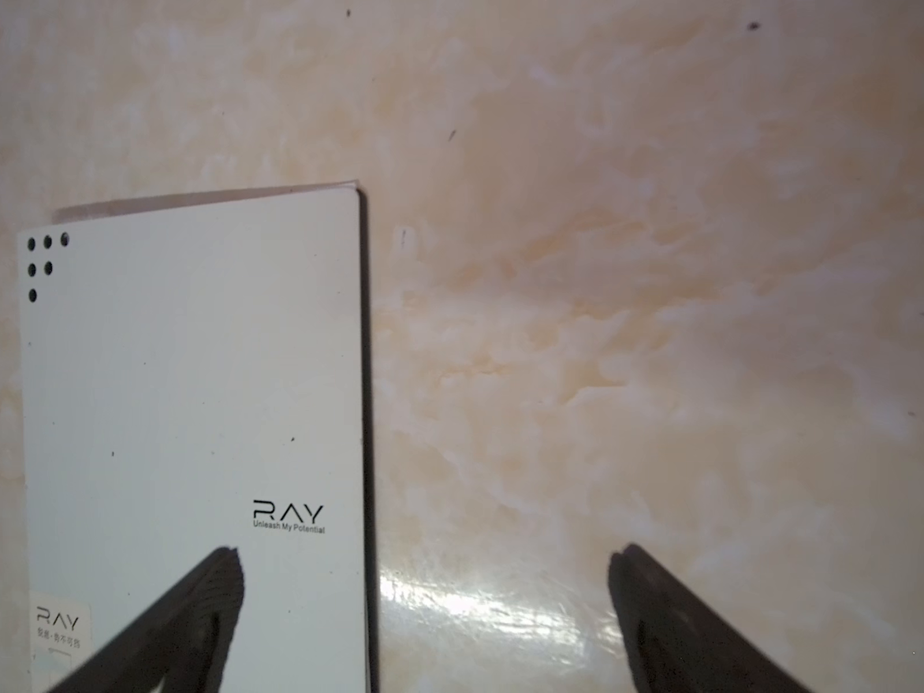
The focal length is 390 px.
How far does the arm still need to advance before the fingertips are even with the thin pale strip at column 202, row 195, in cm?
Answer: It's 17.7 cm.
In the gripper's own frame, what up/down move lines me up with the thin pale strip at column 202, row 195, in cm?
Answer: It's 6.0 cm up in the gripper's frame.
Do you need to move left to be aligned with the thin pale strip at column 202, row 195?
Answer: yes
